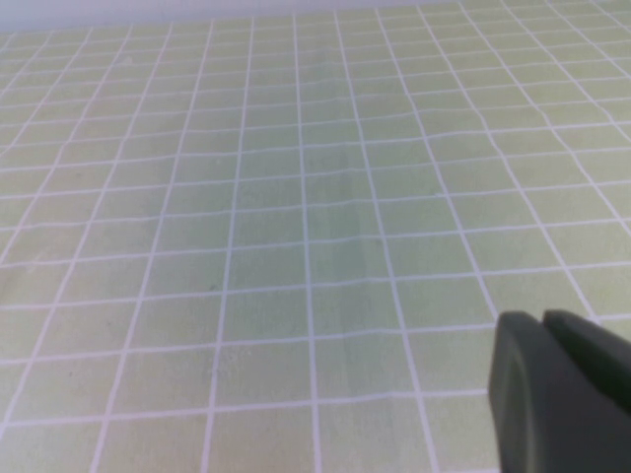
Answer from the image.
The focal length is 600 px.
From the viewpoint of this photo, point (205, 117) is 53cm away.
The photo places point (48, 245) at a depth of 40cm.
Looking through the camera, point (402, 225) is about 39cm away.
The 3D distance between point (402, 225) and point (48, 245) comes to 23cm.
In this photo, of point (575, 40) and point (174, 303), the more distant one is point (575, 40).
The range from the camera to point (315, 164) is 45cm.
